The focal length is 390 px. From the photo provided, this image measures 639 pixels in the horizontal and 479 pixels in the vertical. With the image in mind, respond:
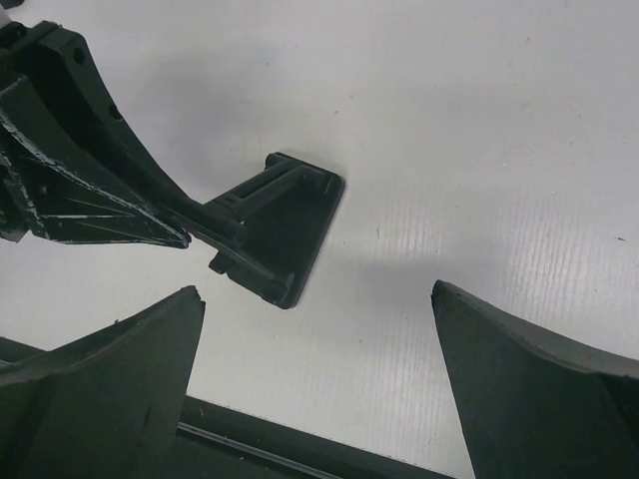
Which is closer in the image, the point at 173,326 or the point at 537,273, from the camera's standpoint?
the point at 173,326

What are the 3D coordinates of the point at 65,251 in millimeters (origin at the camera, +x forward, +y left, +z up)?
(411, 272, -8)

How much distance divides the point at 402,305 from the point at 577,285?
114mm

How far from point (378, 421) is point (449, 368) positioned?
0.189m

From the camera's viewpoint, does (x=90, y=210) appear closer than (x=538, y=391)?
No

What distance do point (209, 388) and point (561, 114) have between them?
349mm

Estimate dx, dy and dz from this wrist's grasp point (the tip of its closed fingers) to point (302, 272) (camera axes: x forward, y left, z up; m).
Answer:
(0.158, 0.013, -0.005)

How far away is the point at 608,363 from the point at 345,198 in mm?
243

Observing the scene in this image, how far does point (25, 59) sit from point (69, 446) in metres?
0.188

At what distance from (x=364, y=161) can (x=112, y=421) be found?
0.251 metres

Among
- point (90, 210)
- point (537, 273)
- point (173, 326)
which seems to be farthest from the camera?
point (537, 273)

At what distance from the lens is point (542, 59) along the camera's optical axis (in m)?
0.258

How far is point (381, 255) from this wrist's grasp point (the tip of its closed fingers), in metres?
0.153

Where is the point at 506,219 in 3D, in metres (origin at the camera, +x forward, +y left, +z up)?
(0.265, -0.127, 0.018)

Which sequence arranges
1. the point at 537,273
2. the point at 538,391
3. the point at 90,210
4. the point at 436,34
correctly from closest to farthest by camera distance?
the point at 538,391 < the point at 90,210 < the point at 537,273 < the point at 436,34

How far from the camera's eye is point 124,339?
0.092 metres

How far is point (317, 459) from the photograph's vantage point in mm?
314

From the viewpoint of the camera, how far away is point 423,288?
0.930 feet

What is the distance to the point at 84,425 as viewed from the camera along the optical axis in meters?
0.076

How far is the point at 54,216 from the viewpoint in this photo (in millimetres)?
217

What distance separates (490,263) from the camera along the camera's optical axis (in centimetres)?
26.8

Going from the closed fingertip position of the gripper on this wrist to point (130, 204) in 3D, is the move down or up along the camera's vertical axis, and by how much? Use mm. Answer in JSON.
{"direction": "up", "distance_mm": 41}

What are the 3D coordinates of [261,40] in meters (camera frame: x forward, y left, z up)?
(0.331, 0.051, 0.175)

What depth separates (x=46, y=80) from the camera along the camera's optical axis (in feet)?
0.624

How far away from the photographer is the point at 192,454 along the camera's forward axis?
1.149ft

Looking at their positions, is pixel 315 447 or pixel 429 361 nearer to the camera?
pixel 429 361

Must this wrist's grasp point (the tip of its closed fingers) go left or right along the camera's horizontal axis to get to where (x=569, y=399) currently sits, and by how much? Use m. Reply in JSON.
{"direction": "right", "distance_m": 0.045}
